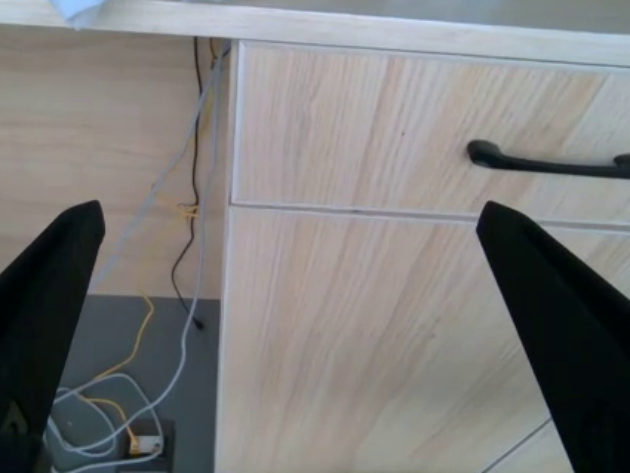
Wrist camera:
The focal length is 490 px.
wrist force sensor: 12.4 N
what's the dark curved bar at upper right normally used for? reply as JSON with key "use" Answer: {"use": "pulling the drawer open"}
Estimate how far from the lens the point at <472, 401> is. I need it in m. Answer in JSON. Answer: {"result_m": 0.54}
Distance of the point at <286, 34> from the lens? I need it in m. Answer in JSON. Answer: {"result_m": 0.24}
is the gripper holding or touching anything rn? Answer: No, the jaws are open and nothing is between them.
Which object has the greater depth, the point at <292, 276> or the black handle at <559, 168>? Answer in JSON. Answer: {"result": "point at <292, 276>"}
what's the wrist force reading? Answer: The wrist force sensor reads 12.4 N.
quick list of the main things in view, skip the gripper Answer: wooden cabinet with drawer, black handle, loose cables, grey floor
